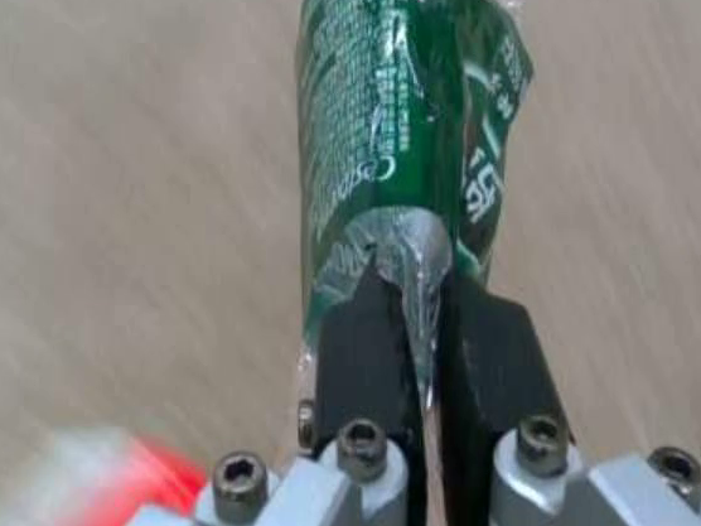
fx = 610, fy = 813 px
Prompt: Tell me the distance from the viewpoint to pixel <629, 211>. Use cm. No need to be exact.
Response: 36 centimetres.

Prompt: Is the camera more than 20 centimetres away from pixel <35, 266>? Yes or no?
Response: Yes.

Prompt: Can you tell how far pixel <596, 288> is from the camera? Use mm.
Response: 338 millimetres.

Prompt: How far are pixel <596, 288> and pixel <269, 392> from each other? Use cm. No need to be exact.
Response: 19 centimetres.

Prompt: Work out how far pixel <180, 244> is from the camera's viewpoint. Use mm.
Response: 415 millimetres.

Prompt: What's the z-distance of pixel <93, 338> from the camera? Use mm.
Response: 391 millimetres.

